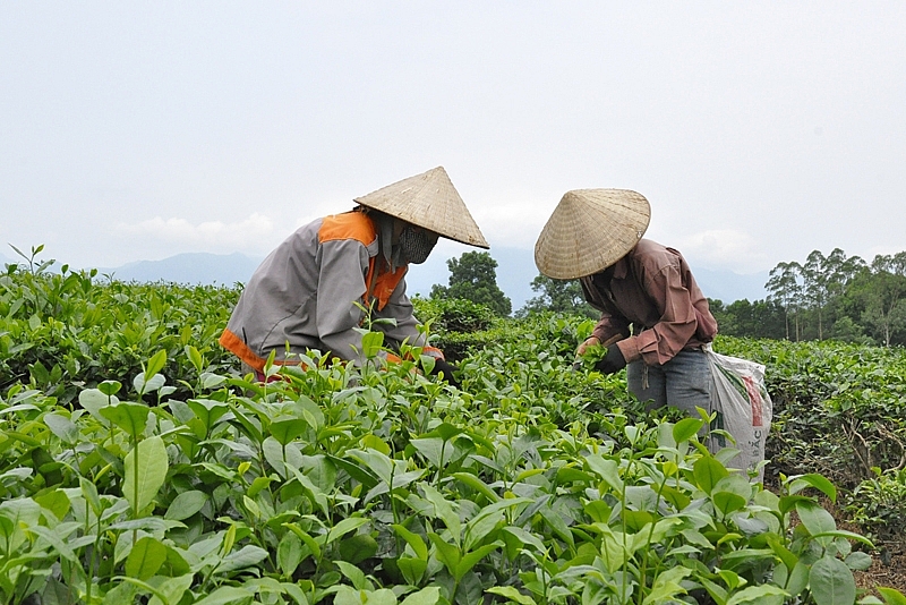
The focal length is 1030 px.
Operator: Say whether the white plastic sack is located less than 6 m from the camera that shot this. Answer in JSON.
Robot: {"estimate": true}
Operator: Would the blue jeans be farther from the viewpoint than the worker in conical hat at [349, 275]? Answer in JSON.
Robot: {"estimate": true}
Operator: At what distance from the camera does the brown long-sleeve shirt appear? In metres, please. Answer in JSON.
Robot: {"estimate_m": 3.41}
